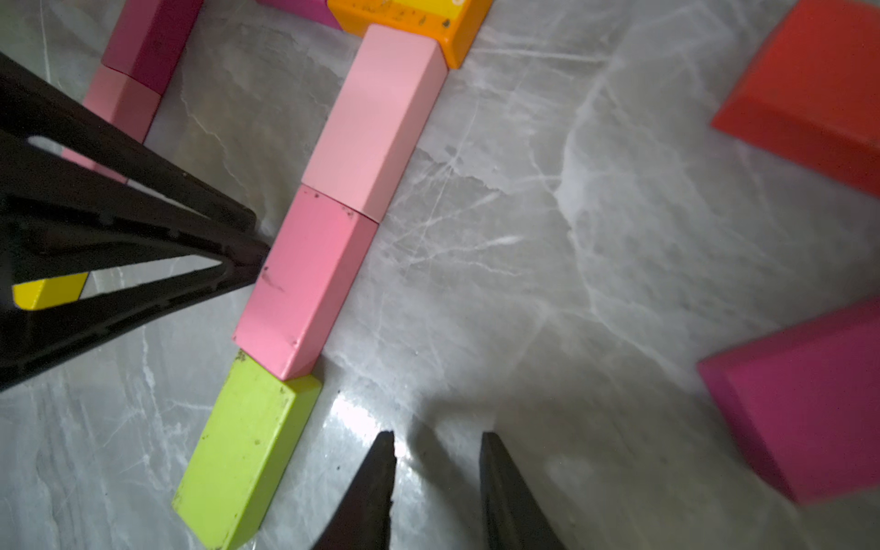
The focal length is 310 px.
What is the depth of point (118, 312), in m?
0.093
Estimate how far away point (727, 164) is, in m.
0.089
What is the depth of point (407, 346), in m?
0.111
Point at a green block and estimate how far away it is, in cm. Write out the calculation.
Pixel: (248, 448)
Edge pixels: (201, 435), (283, 472)
Size in pixels = √((283 - 201)² + (472 - 435)²) = 90 px
Real size ≈ 3.2 cm
Distance from the camera = focal length · real size / size in pixels = 310 · 3.2 / 90 = 11.0 cm
